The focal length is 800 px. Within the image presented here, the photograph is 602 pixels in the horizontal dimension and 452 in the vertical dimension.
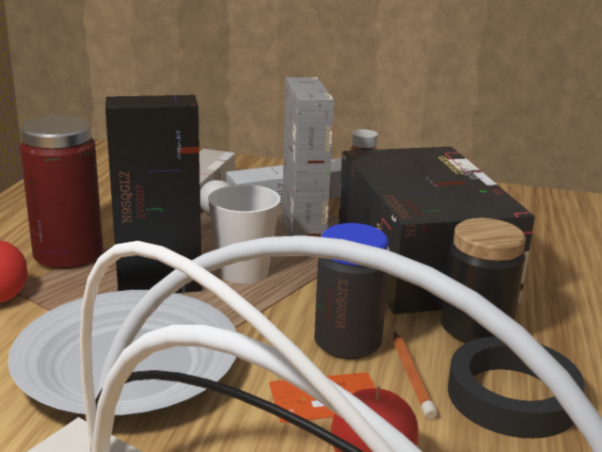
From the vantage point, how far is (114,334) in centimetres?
71.4

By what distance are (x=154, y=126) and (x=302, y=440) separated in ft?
1.003

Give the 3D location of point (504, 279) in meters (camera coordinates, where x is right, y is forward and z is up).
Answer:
(0.177, 0.694, -0.046)

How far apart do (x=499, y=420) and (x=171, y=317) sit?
0.301 m

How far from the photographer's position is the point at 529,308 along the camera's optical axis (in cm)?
79.3

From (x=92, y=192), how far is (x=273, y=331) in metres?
0.534

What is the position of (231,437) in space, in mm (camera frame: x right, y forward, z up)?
(-52, 602, -159)

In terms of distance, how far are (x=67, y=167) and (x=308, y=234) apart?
0.262 meters

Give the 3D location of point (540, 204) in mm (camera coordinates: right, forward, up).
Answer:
(311, 1040, 28)

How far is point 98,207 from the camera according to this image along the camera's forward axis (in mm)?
832

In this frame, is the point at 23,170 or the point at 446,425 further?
the point at 23,170

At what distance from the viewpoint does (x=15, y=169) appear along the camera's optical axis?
1.259m

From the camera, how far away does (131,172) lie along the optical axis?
28.83 inches

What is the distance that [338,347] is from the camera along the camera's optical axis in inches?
27.23

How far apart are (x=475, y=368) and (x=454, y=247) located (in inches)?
4.28

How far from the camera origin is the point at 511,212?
764mm

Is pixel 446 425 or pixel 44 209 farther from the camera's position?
pixel 44 209

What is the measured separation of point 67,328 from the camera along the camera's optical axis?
0.706m

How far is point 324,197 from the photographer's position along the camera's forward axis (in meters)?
0.862

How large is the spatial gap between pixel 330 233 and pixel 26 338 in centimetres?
27.1
